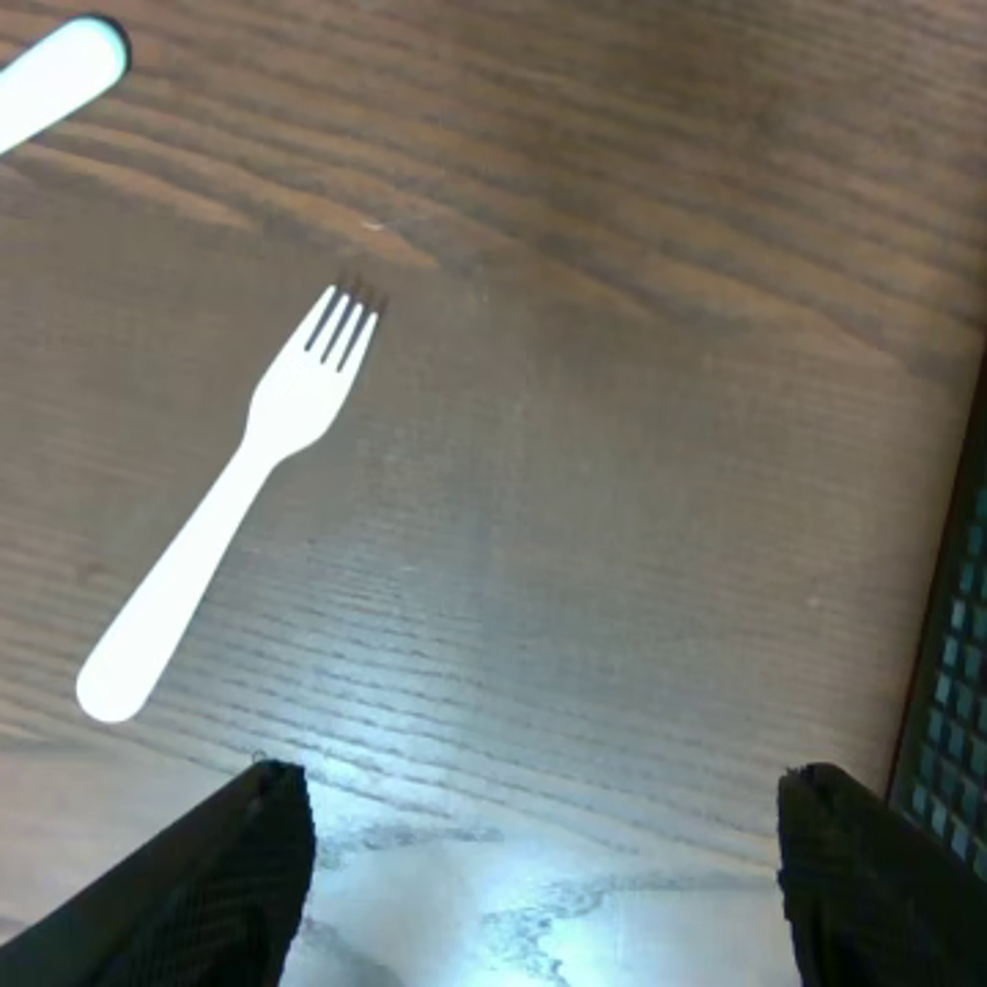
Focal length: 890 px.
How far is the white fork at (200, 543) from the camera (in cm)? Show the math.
Actual span ≈ 16.3 cm
Opposite edges: (88, 713), (360, 305)
Span in pixels = √((360 − 88)² + (713 − 305)²) = 490 px
Depth = focal length × actual span / span in pixels = 890 × 16.3 / 490 = 29.6 cm
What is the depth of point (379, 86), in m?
0.290
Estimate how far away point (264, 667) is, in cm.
29.9
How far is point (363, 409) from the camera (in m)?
0.296
